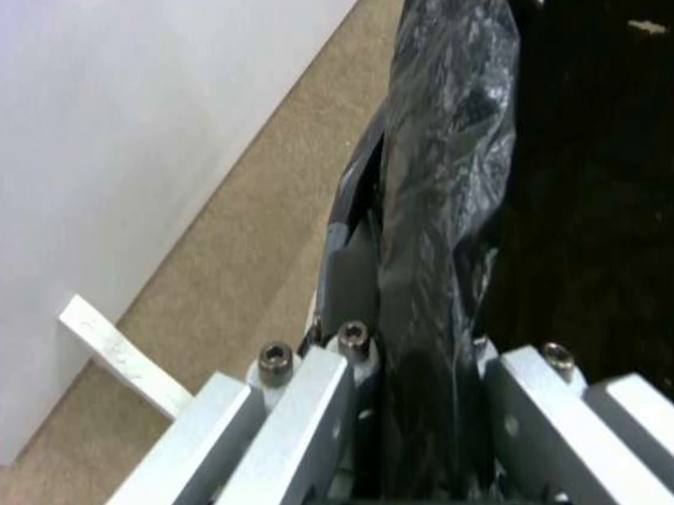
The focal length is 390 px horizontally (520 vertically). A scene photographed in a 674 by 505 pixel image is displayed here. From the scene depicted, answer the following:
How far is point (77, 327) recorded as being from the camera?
0.401 meters

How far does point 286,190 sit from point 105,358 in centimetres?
28.9

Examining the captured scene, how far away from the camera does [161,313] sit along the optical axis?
50.5 centimetres

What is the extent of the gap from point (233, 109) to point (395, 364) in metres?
0.495

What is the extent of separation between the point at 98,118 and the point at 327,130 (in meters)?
0.367

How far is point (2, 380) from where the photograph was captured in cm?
36.8

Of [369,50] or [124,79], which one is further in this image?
[369,50]

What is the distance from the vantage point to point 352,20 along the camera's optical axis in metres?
0.771

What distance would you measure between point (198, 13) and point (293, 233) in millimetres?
247

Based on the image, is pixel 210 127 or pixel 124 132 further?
pixel 210 127

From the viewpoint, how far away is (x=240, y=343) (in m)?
0.502

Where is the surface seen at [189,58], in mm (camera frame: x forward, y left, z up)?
(418, 156, 155)

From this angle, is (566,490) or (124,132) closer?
(566,490)

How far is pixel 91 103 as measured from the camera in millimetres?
334

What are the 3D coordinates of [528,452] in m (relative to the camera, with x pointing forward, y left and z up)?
(0.079, -0.039, -0.030)

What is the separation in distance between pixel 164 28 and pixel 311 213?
274 millimetres

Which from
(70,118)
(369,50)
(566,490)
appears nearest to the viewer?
(566,490)

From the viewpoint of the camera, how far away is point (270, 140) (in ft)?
2.066

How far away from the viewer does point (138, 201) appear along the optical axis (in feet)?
1.430

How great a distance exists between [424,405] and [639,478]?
0.130ft

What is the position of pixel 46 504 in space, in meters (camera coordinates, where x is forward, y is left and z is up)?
(0.419, 0.301, -0.196)

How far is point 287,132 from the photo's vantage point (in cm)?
64.2

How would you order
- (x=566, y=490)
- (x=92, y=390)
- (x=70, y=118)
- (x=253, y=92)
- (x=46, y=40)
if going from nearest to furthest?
(x=566, y=490) < (x=46, y=40) < (x=70, y=118) < (x=92, y=390) < (x=253, y=92)
